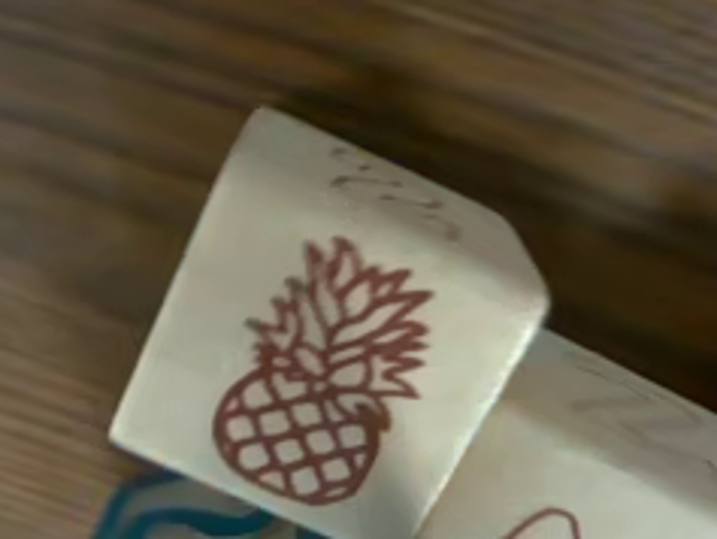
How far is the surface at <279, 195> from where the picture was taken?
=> That's 8.3 cm.
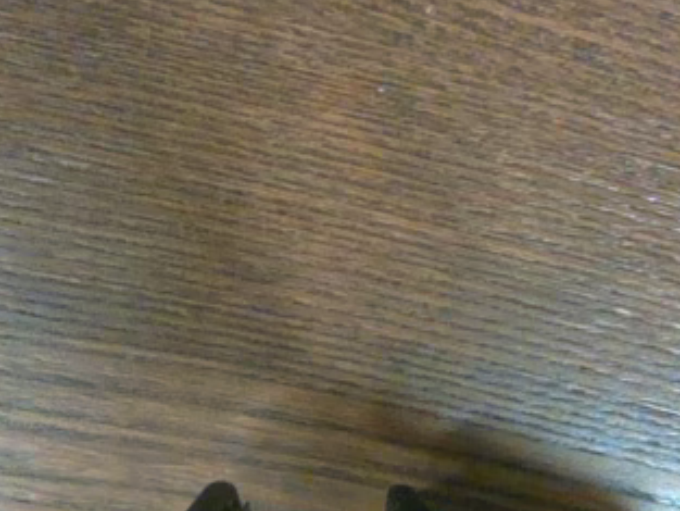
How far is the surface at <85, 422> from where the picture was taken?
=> That's 11.7 cm.
